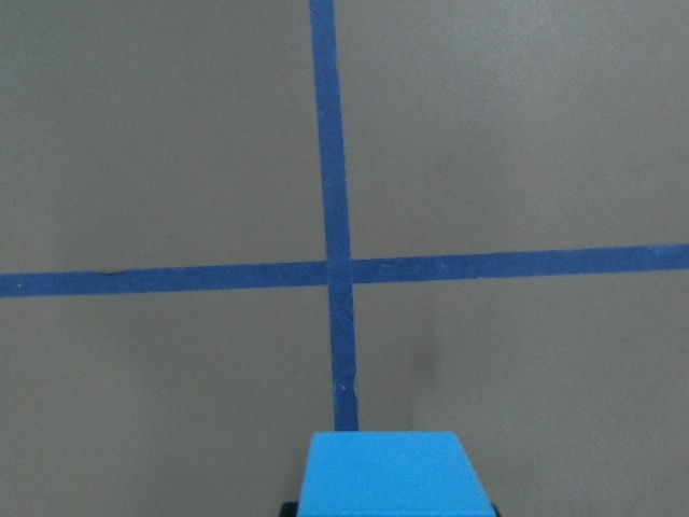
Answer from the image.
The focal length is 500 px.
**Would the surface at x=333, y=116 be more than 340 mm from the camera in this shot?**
nope

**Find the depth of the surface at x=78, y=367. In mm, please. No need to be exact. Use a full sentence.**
The photo places the surface at x=78, y=367 at a depth of 211 mm.

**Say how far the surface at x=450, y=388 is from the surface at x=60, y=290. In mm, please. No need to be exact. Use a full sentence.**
As the crow flies, the surface at x=450, y=388 to the surface at x=60, y=290 is 169 mm.

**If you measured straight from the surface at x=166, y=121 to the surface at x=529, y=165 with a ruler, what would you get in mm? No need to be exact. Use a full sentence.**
The distance of the surface at x=166, y=121 from the surface at x=529, y=165 is about 150 mm.

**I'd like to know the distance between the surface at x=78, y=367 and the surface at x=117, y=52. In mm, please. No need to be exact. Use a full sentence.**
Taking depth into account, the surface at x=78, y=367 and the surface at x=117, y=52 are 135 mm apart.

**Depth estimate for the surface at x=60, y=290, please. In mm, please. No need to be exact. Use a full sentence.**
The estimated depth of the surface at x=60, y=290 from the camera is 212 mm.

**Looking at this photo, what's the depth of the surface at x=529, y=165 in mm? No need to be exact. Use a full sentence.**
Along the camera's viewing axis, the surface at x=529, y=165 is 197 mm out.

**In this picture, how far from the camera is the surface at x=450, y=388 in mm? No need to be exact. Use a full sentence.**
The estimated depth of the surface at x=450, y=388 from the camera is 199 mm.

